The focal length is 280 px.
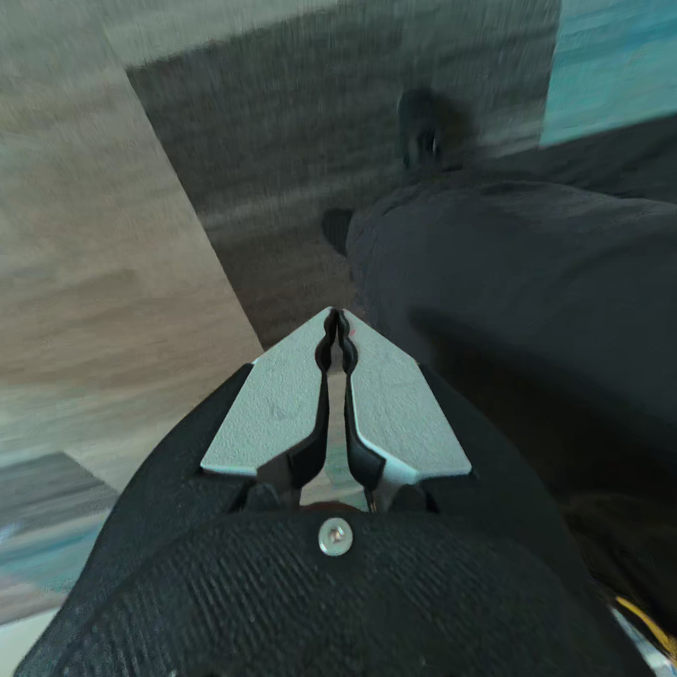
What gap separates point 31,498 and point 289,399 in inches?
75.41

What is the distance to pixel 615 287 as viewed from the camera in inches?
5.03

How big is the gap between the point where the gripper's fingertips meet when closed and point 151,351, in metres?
1.000

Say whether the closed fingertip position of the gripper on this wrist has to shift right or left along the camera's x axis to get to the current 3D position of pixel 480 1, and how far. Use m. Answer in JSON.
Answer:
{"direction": "right", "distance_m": 0.294}

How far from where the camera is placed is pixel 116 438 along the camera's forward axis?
1132 millimetres

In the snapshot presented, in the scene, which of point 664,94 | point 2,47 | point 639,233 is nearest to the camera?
point 639,233

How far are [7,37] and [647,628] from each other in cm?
111.2

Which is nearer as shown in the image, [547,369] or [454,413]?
[454,413]

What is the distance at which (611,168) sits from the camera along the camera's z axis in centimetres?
77.5

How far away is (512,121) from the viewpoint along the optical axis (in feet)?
2.345

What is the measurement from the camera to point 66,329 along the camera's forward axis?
2.805ft

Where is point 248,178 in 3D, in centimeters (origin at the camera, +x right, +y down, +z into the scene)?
(-22.4, -39.7, 70.6)

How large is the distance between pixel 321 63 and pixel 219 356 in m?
0.844

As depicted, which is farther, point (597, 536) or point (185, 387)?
point (185, 387)

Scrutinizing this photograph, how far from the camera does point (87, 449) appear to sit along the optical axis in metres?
1.145

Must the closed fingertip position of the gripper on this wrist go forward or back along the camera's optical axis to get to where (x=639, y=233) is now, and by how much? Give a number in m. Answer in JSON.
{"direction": "back", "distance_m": 0.018}

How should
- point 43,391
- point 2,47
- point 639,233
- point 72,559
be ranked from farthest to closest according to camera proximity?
point 72,559 → point 43,391 → point 2,47 → point 639,233

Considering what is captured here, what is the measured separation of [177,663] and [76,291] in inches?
41.63

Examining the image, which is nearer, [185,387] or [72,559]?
[185,387]

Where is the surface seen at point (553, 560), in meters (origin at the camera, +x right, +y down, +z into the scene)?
(0.038, 0.039, 0.050)

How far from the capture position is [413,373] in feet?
0.302

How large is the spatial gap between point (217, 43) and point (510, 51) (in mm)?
636

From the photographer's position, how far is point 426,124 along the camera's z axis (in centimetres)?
64.6

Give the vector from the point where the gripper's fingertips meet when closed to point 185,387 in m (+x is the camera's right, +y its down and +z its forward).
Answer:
(-0.561, 0.194, 0.889)

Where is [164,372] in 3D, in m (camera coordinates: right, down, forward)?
(-0.609, 0.119, 0.992)

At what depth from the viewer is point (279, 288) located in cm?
88.0

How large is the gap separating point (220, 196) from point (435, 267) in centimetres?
69.8
